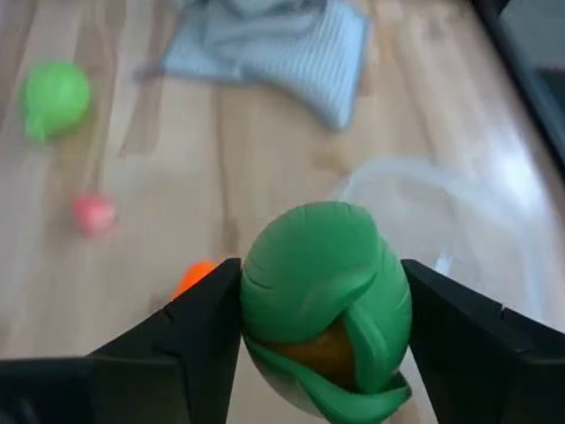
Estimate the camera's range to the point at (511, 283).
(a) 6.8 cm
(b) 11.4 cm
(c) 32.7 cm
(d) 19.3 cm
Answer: c
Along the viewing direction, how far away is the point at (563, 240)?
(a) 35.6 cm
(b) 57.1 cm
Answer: a
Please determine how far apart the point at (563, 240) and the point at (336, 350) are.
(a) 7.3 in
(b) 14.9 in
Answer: b
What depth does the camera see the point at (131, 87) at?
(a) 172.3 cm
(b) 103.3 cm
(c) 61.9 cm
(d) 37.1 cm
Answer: d
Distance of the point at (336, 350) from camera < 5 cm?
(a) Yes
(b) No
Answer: b
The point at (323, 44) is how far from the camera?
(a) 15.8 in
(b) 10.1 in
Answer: a
